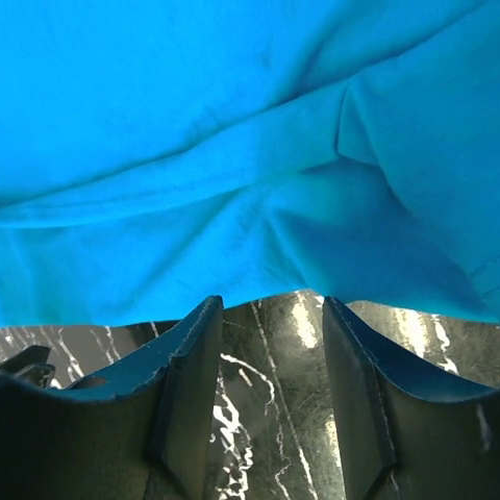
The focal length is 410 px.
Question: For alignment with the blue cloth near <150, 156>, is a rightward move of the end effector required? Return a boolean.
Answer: False

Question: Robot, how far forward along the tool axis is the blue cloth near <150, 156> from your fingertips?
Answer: 8.4 cm.

